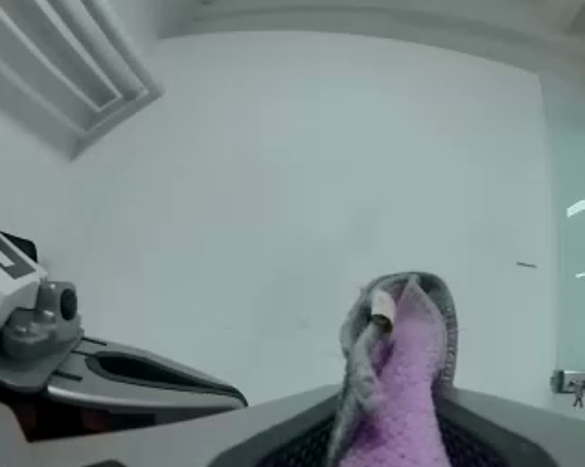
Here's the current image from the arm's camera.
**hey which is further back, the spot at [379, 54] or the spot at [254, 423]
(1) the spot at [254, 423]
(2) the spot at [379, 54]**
2

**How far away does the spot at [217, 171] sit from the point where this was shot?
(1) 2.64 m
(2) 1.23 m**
2

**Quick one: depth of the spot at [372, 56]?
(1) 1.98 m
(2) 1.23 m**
2

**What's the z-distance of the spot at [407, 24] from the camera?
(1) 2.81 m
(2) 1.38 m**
2

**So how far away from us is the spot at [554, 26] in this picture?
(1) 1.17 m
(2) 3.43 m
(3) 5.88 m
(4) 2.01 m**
1

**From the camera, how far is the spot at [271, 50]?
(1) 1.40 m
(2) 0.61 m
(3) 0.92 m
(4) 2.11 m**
1

